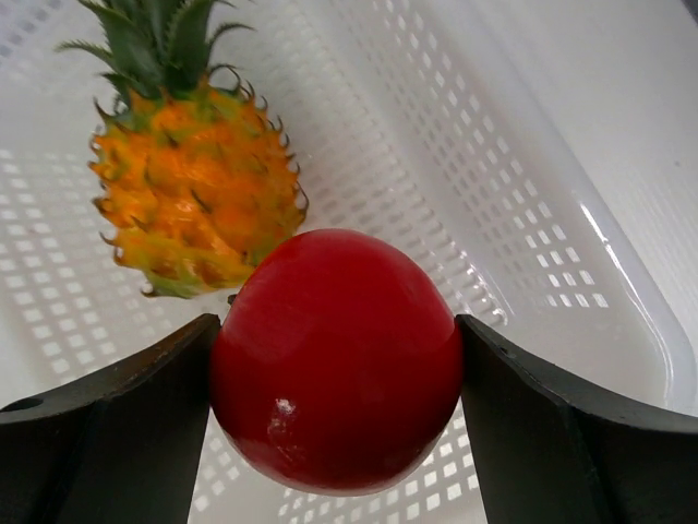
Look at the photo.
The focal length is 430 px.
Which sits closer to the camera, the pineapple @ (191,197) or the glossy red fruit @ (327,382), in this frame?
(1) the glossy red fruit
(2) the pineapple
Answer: (1)
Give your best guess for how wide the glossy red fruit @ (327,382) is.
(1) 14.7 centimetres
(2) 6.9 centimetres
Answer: (2)
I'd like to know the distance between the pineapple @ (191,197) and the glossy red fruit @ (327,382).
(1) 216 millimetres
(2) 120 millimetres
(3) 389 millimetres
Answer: (2)
